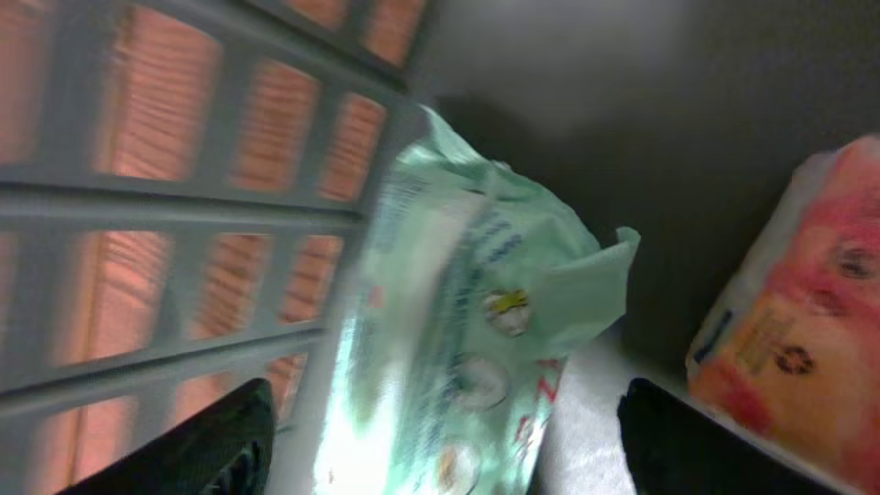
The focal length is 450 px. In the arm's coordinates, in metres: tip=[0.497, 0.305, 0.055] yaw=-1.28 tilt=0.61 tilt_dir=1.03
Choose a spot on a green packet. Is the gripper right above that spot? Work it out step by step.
Green packet: at (492, 282)
Going straight down, the gripper lands at: (439, 406)
Gap right in the image ≈ 0.012 m
Gap up in the image ≈ 0.027 m
Image right, in the arm's axes = (cos(yaw), sin(yaw)) = (cos(-1.28), sin(-1.28)) = (0.287, -0.958)
Image up, in the arm's axes = (-sin(yaw), cos(yaw)) = (0.958, 0.287)
Move = gap right × image right + gap up × image up = 0.012 × (0.287, -0.958) + 0.027 × (0.958, 0.287) = (0.029, -0.004) m
Target = tip + move = (0.497, 0.305) + (0.029, -0.004) = (0.526, 0.301) m
Length of the move = √(0.029² + (-0.004)²) = 0.029 m
Lined up (within 0.02 m)? 0.029 ≥ 0.02, so no
